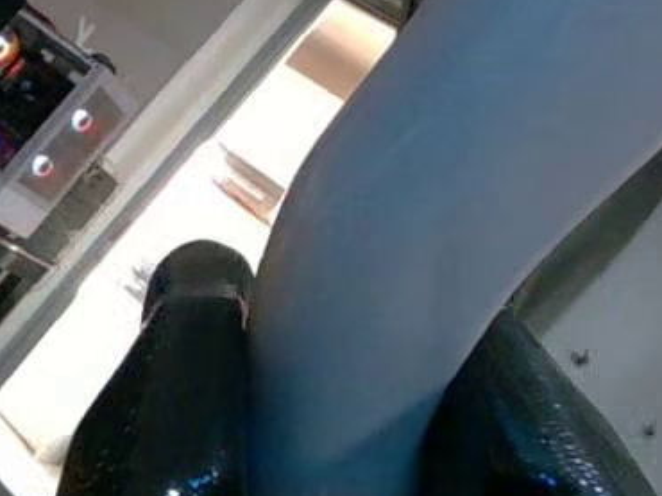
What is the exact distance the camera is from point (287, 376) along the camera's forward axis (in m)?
0.069

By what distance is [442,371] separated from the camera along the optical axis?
68 millimetres

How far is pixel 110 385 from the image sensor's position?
68 mm

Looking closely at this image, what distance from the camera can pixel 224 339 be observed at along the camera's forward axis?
7.1 centimetres

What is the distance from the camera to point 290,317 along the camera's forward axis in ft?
0.220

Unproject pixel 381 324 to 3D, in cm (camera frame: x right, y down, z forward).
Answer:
(0.4, 0.7, 6.5)

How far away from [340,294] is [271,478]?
2.3cm

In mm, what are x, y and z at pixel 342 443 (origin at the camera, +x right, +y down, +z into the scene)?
(1, 19, 71)

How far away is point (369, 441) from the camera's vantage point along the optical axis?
71 mm

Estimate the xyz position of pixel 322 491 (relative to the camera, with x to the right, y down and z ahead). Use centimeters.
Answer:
(-0.1, 2.4, 7.3)

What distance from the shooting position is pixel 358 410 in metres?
0.069

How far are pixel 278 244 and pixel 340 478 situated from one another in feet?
0.079

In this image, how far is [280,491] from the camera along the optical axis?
0.074 meters

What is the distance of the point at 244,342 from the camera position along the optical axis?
7.2cm
